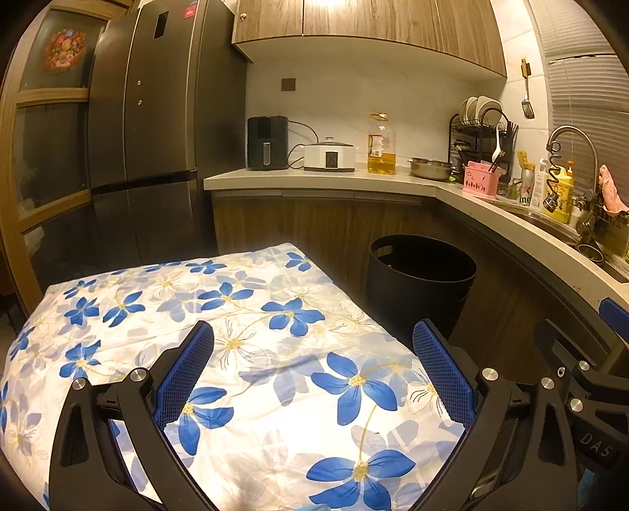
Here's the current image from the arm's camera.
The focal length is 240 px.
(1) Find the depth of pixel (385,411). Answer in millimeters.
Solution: 225 millimetres
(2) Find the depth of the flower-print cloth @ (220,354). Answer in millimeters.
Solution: 289 millimetres
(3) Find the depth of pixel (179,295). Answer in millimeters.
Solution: 404 millimetres
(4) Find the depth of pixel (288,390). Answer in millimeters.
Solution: 253 millimetres
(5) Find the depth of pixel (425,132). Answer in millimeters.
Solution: 1269 millimetres
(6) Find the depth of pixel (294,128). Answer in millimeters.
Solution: 1316 millimetres
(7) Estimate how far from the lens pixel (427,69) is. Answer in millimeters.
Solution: 1062 millimetres
